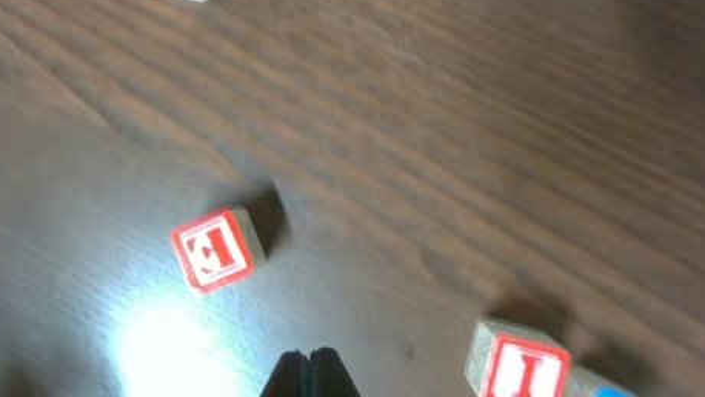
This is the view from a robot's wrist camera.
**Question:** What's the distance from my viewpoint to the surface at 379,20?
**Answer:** 241 mm.

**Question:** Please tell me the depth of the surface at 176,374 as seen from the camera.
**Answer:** 241 mm.

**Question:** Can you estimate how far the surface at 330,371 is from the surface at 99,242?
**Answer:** 204 mm.

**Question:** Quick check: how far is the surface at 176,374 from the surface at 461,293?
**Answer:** 145 mm.

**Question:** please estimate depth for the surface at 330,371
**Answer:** 81 mm.

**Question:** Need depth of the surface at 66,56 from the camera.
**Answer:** 243 mm.

